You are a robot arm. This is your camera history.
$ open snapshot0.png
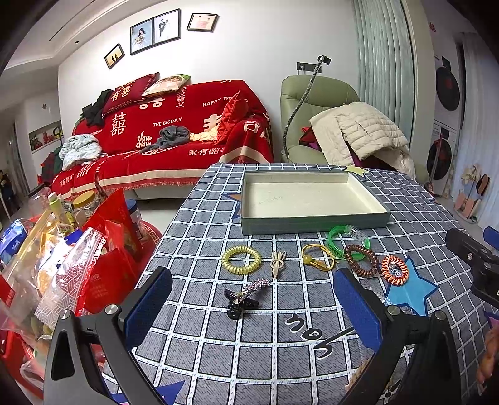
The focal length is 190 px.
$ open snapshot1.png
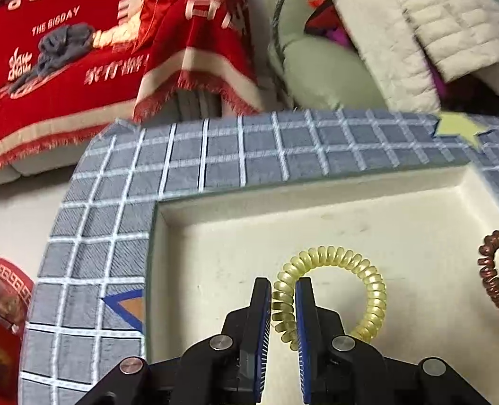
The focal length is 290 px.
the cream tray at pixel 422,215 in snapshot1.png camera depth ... 226 millimetres.
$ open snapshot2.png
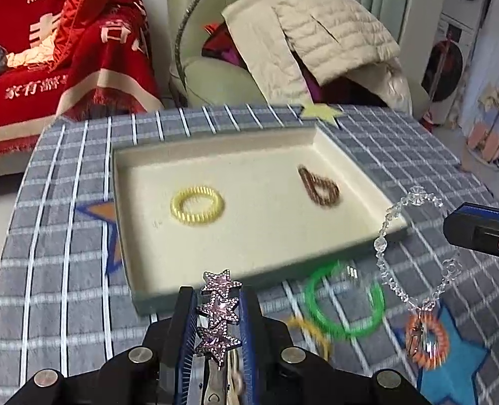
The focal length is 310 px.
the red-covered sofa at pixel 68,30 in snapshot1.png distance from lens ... 904 millimetres.
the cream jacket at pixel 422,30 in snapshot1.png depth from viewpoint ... 445 millimetres.
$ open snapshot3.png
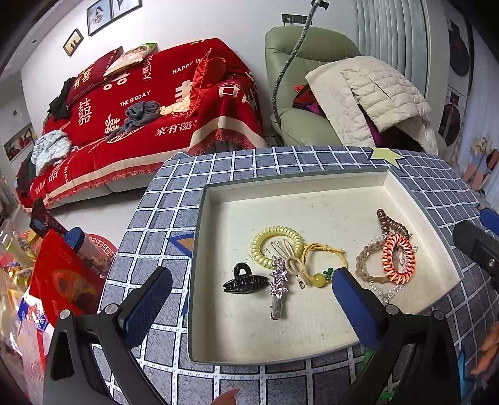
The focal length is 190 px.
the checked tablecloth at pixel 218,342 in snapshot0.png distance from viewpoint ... 171 millimetres.
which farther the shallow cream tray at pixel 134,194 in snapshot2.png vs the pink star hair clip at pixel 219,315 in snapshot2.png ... The shallow cream tray.
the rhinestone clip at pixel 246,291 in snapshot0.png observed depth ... 209 millimetres.
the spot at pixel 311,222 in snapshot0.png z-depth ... 309 millimetres.
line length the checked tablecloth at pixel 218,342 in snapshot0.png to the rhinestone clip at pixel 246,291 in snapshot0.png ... 70 millimetres.
